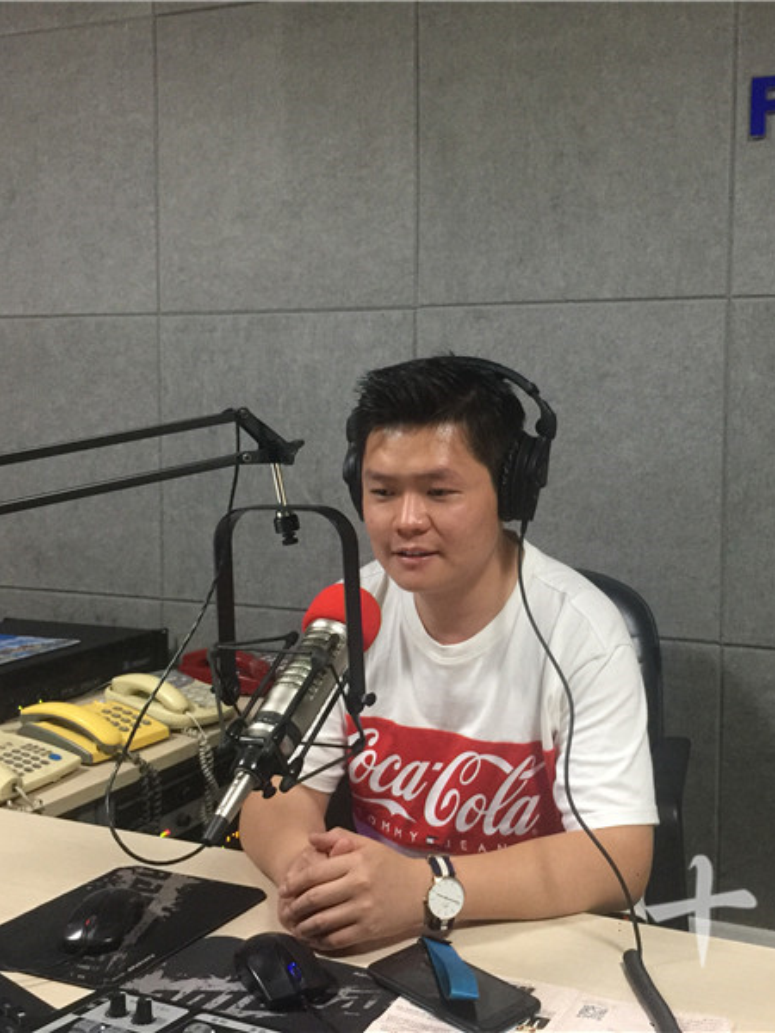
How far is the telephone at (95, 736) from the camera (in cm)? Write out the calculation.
Opposite edges: (20, 732), (167, 726)
Physical size across the view ≈ 23.2 cm
Size in pixels = √((167 − 20)² + (732 − 726)²) = 147 px
Focal length ≈ 1150 px
Distance = focal length × physical size ÷ size in pixels = 1150 × 23.2 ÷ 147 = 181.5 cm
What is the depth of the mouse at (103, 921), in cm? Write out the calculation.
Opposite edges: (130, 888), (75, 954)
Physical size across the view ≈ 8.5 cm
Size in pixels = √((130 − 75)² + (954 − 888)²) = 86 px
Distance = focal length × physical size ÷ size in pixels = 1150 × 8.5 ÷ 86 = 113.7 cm
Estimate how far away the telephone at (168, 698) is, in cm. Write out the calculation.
Opposite edges: (112, 679), (213, 723)
Physical size across the view ≈ 19.4 cm
Size in pixels = √((213 − 112)² + (723 − 679)²) = 110 px
Distance = focal length × physical size ÷ size in pixels = 1150 × 19.4 ÷ 110 = 202.8 cm
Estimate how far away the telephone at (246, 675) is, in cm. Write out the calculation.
Opposite edges: (184, 654), (265, 680)
Physical size across the view ≈ 16.4 cm
Size in pixels = √((265 − 184)² + (680 − 654)²) = 85 px
Distance = focal length × physical size ÷ size in pixels = 1150 × 16.4 ÷ 85 = 221.9 cm
